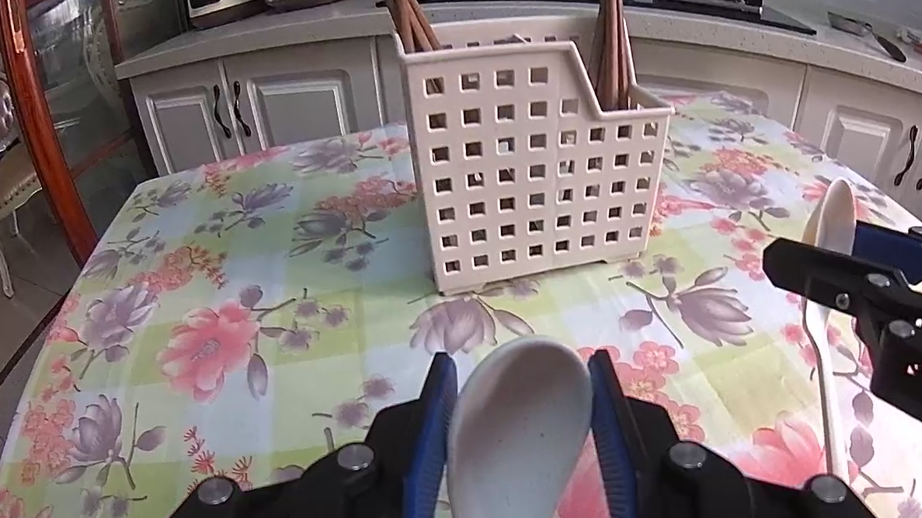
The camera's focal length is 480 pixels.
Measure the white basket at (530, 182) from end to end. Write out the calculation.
Physical size ≈ 16.1 cm
Edges: (520, 18), (567, 266)
Size in pixels = √((567 − 520)² + (266 − 18)²) = 252 px
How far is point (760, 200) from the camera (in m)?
0.390
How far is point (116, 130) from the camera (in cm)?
101.8
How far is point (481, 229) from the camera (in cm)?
27.4
